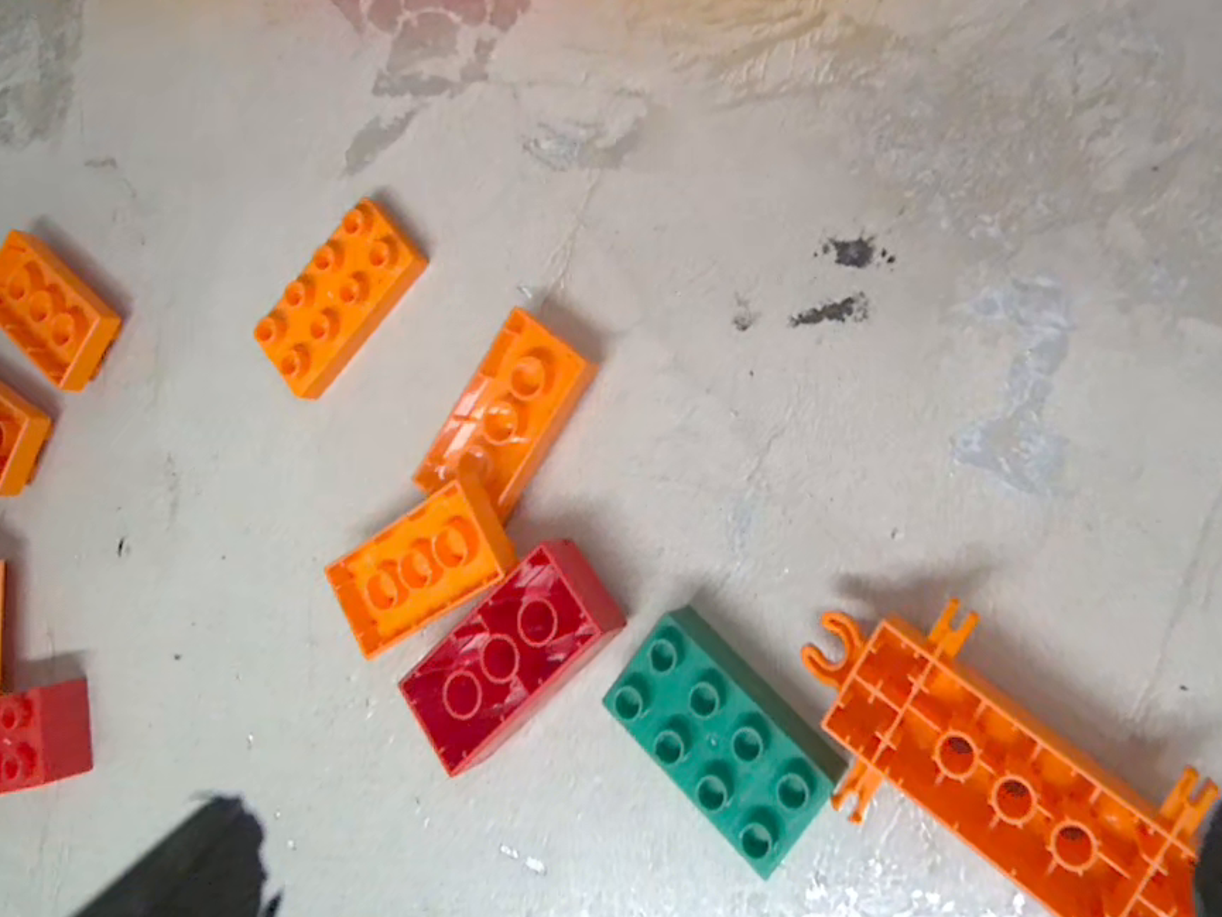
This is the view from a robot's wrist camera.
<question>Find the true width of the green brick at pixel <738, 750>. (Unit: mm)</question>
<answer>36 mm.</answer>
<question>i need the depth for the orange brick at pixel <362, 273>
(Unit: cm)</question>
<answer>33.1 cm.</answer>
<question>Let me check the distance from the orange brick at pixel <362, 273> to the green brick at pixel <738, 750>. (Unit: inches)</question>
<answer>7.6 in.</answer>
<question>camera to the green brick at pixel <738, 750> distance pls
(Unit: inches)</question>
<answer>10.2 in.</answer>
